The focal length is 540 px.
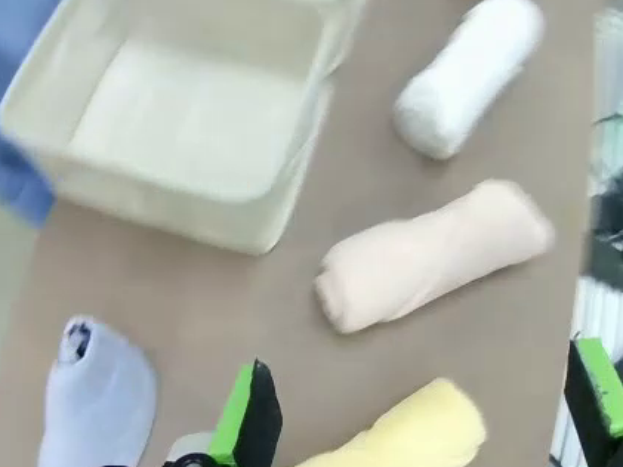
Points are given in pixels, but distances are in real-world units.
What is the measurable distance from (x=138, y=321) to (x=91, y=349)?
193mm

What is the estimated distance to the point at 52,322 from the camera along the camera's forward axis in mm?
519

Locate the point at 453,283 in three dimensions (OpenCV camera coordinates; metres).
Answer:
(0.137, 0.049, 0.506)

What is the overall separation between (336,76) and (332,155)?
0.346 feet

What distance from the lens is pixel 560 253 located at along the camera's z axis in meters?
0.567

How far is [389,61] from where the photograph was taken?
626 millimetres

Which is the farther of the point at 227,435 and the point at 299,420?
the point at 299,420

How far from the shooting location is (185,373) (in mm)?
514

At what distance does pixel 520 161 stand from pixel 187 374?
0.441 metres

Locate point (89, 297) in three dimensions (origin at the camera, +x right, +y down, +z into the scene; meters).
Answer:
(-0.234, 0.068, 0.529)

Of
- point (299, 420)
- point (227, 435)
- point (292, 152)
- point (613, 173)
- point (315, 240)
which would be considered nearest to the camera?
point (227, 435)

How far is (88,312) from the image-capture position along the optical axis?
525mm

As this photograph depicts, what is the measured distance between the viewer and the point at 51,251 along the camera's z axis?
1.776 ft

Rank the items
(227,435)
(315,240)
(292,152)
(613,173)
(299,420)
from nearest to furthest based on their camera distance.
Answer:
(227,435)
(292,152)
(299,420)
(315,240)
(613,173)

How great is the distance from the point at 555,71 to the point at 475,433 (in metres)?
0.475

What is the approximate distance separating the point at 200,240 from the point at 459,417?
0.312m

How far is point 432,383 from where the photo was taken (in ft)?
1.561

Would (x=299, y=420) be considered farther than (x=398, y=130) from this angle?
No

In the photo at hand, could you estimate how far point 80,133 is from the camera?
22.52 inches

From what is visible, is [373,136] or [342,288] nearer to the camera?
[342,288]

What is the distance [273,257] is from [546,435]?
34.8 centimetres

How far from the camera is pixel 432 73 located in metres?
0.547

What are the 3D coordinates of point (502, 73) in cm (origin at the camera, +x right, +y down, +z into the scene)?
(21.4, -18.1, 56.0)
